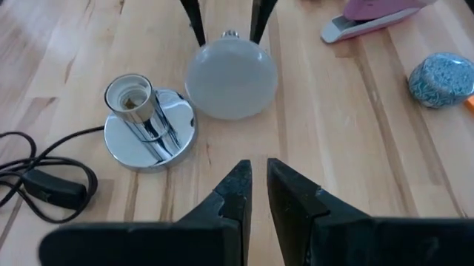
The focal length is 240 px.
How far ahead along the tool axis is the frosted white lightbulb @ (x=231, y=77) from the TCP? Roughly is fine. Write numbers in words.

one hundred forty-four millimetres

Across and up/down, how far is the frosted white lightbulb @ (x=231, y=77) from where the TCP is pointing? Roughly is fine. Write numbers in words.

fourteen millimetres left and twenty-six millimetres up

